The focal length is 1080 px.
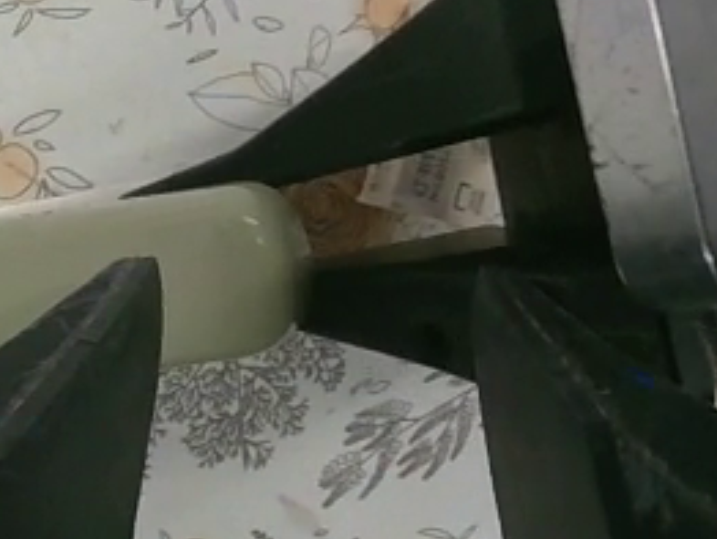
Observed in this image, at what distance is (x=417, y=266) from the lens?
6.97 inches

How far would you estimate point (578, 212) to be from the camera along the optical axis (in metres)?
0.17

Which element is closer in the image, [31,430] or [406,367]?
[31,430]

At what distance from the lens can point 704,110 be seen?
9.1cm

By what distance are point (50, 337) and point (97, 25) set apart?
145 millimetres

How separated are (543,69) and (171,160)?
0.13m

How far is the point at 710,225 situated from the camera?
0.308 feet

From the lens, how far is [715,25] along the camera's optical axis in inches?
3.46

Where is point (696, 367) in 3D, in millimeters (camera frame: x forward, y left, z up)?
(139, -43, -12)

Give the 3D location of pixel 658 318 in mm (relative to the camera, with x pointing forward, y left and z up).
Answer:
(137, -38, -6)

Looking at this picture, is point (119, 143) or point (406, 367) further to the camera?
point (406, 367)

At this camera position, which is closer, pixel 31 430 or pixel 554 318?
pixel 31 430

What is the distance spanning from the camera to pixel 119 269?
14.3 cm

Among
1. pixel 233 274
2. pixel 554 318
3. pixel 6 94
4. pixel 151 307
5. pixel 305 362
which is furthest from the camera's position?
pixel 305 362

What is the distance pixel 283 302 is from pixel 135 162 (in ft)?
0.28

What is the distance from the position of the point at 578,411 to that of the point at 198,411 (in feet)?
0.58

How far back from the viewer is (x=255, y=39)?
0.845 feet

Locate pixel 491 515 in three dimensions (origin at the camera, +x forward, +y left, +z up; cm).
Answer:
(30.2, -3.6, -6.7)

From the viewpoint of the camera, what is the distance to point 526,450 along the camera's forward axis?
0.396 ft

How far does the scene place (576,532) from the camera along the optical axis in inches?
3.87

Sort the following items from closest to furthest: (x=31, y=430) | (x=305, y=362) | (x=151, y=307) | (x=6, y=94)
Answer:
(x=31, y=430)
(x=151, y=307)
(x=6, y=94)
(x=305, y=362)

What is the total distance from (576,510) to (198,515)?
0.18 meters

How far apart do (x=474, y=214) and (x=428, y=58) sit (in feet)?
0.37
